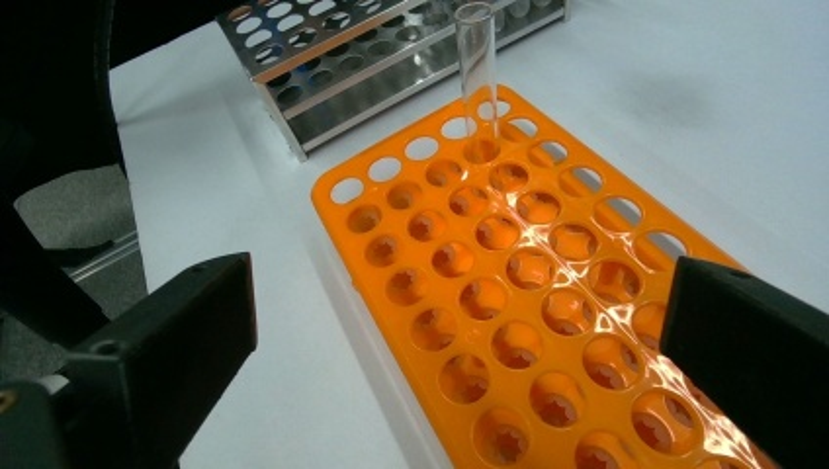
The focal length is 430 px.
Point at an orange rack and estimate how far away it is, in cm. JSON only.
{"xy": [511, 249], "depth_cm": 17.7}
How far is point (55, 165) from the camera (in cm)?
123.6
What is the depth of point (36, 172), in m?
1.237
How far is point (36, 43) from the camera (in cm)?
94.0
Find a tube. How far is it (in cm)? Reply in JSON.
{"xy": [485, 145], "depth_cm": 20.8}
